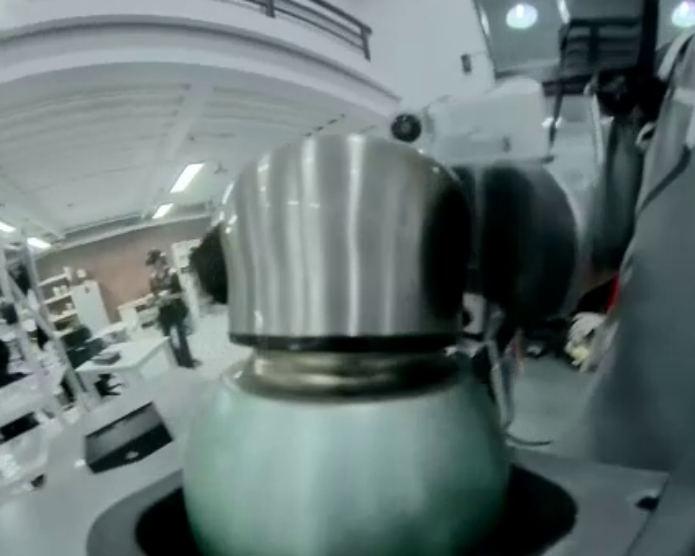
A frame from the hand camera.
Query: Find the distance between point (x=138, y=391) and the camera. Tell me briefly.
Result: 76cm.
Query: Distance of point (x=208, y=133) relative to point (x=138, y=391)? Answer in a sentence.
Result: They're about 305cm apart.
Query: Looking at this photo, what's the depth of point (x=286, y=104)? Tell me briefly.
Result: Maybe 245cm.
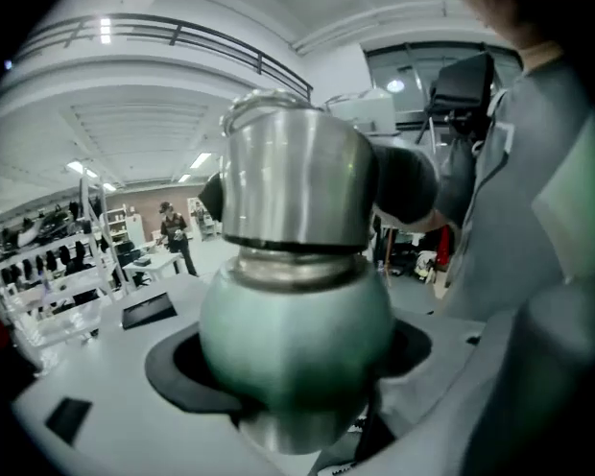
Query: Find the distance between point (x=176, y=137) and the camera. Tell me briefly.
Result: 192cm.
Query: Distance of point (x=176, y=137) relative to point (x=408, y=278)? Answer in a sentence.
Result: They're about 493cm apart.
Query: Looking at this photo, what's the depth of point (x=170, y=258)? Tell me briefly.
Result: Maybe 180cm.
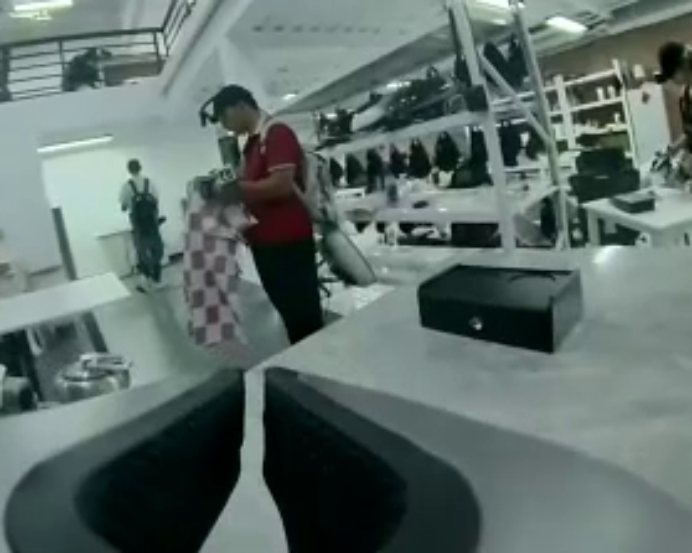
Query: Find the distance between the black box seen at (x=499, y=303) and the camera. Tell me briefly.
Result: 59cm.
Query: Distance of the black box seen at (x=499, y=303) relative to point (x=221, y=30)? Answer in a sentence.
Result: They're about 309cm apart.
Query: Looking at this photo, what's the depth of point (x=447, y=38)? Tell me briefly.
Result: Maybe 158cm.
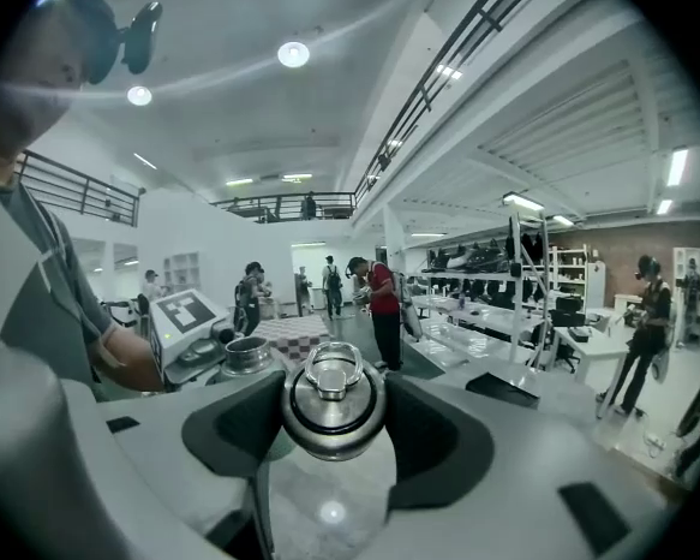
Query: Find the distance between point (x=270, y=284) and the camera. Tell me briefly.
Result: 349cm.
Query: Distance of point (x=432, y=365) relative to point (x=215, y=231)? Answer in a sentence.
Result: They're about 461cm apart.
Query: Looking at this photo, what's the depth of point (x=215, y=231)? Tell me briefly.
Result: Maybe 317cm.
